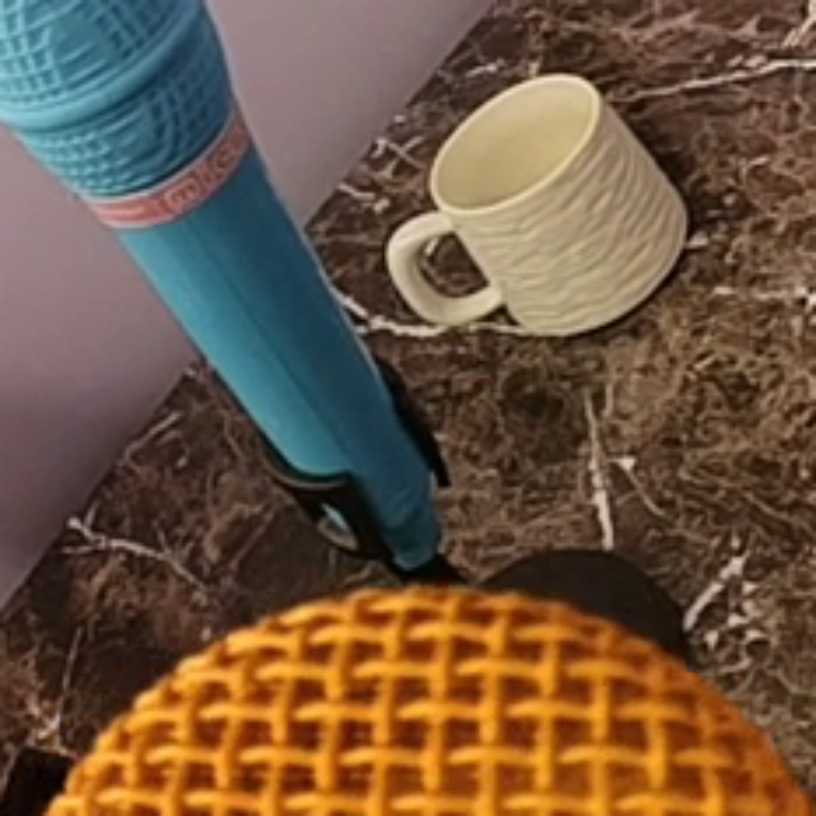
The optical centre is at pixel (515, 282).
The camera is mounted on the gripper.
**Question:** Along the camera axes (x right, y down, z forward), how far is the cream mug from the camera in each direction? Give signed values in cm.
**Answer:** [1.6, -3.7, 51.4]

